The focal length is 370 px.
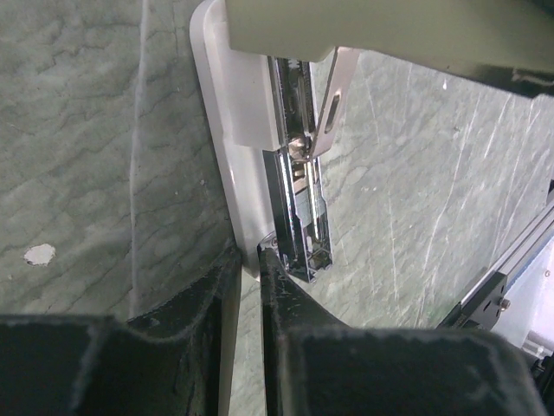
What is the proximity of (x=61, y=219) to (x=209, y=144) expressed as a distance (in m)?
0.053

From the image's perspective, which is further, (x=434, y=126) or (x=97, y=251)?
(x=434, y=126)

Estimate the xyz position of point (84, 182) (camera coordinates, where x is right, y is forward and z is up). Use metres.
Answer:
(-0.056, 0.107, 0.007)

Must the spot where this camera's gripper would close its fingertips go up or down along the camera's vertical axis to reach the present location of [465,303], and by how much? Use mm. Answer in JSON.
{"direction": "down", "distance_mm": 74}

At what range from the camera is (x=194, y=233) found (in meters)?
0.138

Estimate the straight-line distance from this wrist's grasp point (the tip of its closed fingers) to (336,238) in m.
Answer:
0.064

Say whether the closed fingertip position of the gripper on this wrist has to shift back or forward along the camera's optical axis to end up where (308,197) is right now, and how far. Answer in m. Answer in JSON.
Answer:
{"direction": "back", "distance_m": 0.022}

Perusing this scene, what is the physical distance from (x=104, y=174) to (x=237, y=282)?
0.200ft

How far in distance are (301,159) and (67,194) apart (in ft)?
0.228

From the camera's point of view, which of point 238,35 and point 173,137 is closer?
point 238,35

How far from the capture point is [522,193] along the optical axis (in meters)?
0.387

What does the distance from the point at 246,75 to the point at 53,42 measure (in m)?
0.050

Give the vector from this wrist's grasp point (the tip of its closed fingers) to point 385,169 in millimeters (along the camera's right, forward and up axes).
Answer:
(71, 60, 40)

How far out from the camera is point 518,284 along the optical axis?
46.8 cm

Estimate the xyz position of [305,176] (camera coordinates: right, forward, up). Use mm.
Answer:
(9, 122, 10)

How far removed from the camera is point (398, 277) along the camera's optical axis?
0.841ft

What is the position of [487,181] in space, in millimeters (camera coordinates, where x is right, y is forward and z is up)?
(174, 313, 22)

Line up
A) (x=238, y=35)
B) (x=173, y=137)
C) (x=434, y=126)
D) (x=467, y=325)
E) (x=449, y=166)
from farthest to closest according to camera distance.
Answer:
(x=467, y=325) → (x=449, y=166) → (x=434, y=126) → (x=173, y=137) → (x=238, y=35)

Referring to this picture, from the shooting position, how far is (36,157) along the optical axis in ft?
0.319

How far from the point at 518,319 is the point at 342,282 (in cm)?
45.0

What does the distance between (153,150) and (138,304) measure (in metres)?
0.055

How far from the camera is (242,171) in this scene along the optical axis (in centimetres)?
12.8

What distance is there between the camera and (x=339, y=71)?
0.105 meters

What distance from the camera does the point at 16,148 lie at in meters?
0.094

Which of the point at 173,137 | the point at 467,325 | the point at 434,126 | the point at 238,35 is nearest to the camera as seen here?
the point at 238,35

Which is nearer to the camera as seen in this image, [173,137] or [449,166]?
[173,137]

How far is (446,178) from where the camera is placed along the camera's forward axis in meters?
0.261
